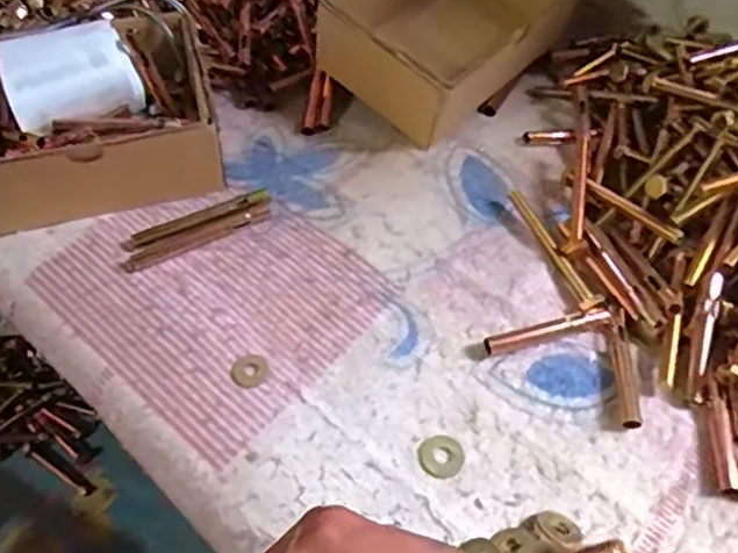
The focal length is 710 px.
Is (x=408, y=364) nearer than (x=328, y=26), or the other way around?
(x=408, y=364)

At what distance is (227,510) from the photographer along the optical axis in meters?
0.39

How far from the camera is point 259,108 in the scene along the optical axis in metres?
0.61

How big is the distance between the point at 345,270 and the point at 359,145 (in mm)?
133

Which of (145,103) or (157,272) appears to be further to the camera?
(145,103)

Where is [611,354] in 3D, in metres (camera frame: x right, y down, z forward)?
(0.154, 0.049, 0.461)

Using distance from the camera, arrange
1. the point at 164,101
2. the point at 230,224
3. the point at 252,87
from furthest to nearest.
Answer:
the point at 252,87 > the point at 164,101 > the point at 230,224

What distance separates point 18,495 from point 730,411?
818 millimetres

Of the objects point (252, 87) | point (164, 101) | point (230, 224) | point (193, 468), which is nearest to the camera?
point (193, 468)

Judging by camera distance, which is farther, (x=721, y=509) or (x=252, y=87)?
(x=252, y=87)

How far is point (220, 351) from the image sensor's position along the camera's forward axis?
0.45 metres

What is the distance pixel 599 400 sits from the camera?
44.8 centimetres

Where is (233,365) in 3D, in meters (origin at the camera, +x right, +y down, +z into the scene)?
(-0.086, 0.056, 0.444)

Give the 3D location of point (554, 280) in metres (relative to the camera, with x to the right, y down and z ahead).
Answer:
(0.128, 0.002, 0.496)

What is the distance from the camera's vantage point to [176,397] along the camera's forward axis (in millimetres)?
431

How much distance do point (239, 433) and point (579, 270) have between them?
0.844 feet

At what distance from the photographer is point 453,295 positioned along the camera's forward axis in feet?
1.60

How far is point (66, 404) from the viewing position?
36.98 inches

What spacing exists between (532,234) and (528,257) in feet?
0.07

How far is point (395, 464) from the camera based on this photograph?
16.34 inches

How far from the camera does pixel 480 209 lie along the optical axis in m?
0.53

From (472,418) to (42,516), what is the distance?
2.207ft

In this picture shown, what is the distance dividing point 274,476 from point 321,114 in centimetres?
31.0
